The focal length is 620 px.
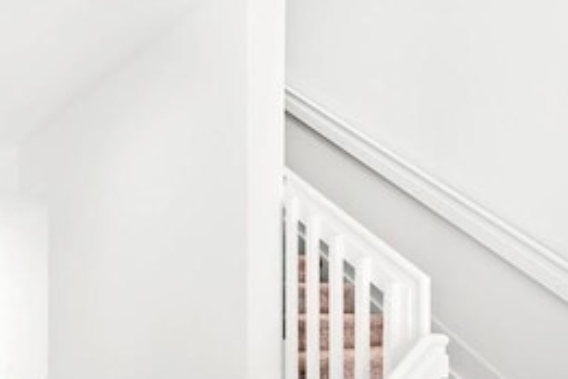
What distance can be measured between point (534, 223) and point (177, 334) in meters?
1.64

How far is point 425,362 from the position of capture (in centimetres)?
180

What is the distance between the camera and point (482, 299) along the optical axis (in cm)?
290

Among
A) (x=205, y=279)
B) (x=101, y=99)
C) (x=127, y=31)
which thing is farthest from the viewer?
(x=101, y=99)

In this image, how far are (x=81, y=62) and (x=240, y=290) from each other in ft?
5.43

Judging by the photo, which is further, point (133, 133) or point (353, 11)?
point (353, 11)

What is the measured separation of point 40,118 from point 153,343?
210 cm

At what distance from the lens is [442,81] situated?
129 inches

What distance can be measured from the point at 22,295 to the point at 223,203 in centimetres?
717

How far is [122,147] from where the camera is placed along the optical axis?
319 centimetres

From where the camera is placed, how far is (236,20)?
8.19 ft

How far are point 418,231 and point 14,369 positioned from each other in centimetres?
744

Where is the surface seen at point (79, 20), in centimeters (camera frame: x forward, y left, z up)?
(283, 90, 72)

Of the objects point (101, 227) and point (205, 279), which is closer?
point (205, 279)

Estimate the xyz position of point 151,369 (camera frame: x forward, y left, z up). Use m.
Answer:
(2.75, 0.62, -0.83)

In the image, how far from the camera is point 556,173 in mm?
2754

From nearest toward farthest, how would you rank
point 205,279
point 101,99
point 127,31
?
1. point 205,279
2. point 127,31
3. point 101,99

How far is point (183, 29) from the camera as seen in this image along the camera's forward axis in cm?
281

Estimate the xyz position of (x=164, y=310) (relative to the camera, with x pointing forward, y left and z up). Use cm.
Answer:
(271, 54, -55)

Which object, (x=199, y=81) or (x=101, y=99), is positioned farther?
(x=101, y=99)

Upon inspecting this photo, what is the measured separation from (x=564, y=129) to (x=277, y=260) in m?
1.37

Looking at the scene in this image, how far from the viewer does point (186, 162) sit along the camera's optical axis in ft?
8.82

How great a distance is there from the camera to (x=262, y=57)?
2460 mm
